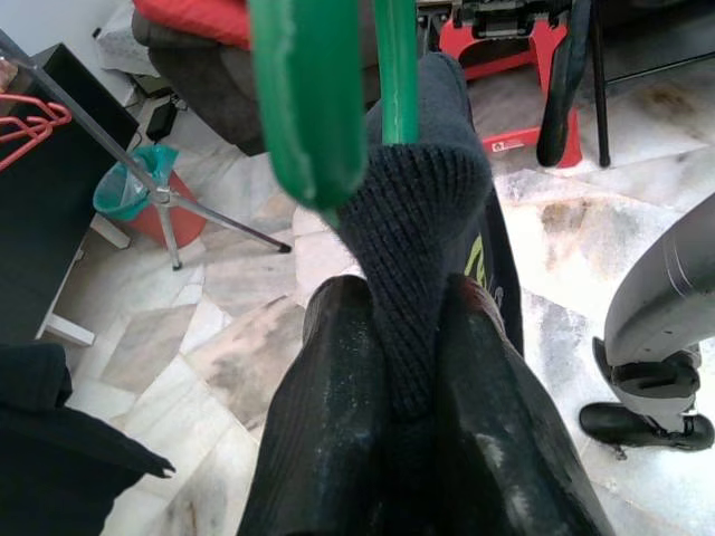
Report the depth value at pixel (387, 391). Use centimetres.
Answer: Somewhere near 6.2 cm.
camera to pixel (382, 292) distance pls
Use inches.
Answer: I'd say 2.5 in.
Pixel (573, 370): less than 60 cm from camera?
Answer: No
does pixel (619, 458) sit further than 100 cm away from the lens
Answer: No
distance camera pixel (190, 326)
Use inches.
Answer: It's 49.1 in away.
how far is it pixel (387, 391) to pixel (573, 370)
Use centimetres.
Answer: ~91.2 cm
